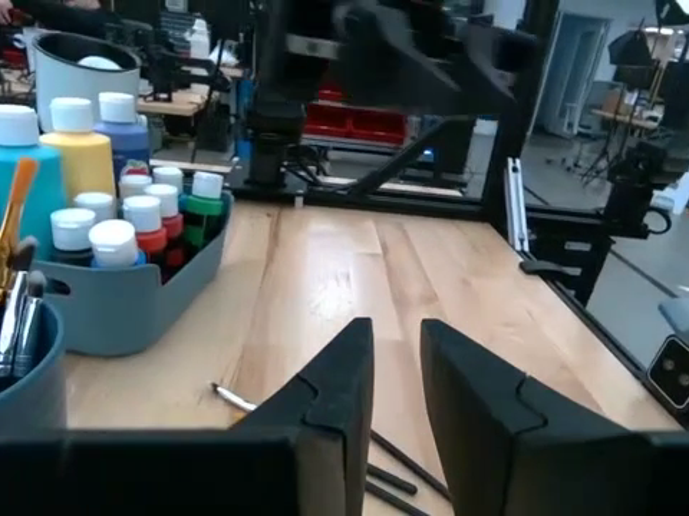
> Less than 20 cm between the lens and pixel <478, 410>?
yes
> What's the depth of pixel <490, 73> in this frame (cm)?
roughly 26.8 cm
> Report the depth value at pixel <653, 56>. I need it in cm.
roughly 391.1 cm
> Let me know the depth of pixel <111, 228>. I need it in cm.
roughly 30.3 cm
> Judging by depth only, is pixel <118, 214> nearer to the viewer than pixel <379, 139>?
yes
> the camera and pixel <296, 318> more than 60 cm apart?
no
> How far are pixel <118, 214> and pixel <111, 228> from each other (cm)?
roughly 10.5 cm
